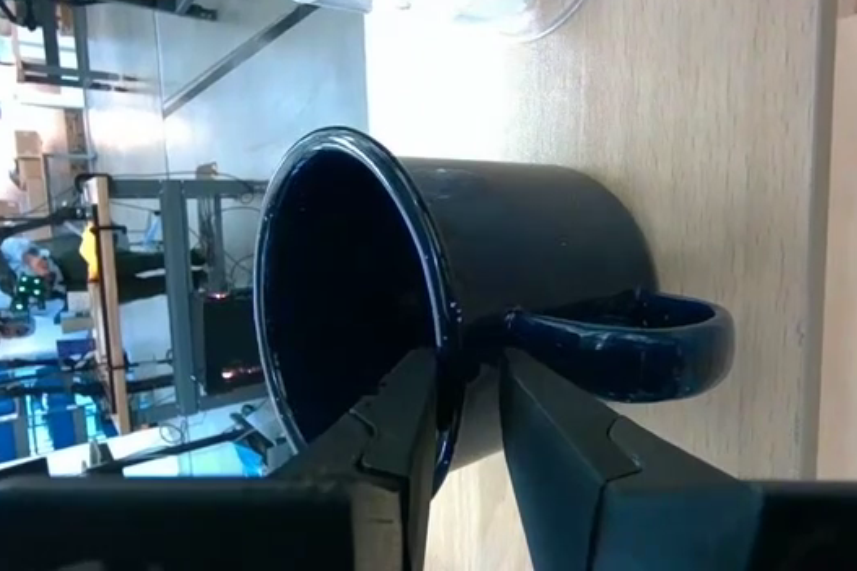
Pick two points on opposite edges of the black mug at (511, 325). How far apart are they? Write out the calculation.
Actual size ≈ 13.6 cm
Edges: (254, 279), (730, 365)
Size in pixels = √((730 - 254)² + (365 - 279)²) = 484 px
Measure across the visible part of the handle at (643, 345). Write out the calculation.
Actual size ≈ 4.7 cm
Edges: (508, 345), (732, 345)
Size in pixels = 732 - 508 = 224 px
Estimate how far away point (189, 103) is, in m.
3.708
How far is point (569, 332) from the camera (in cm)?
10.7
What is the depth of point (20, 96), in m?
3.939
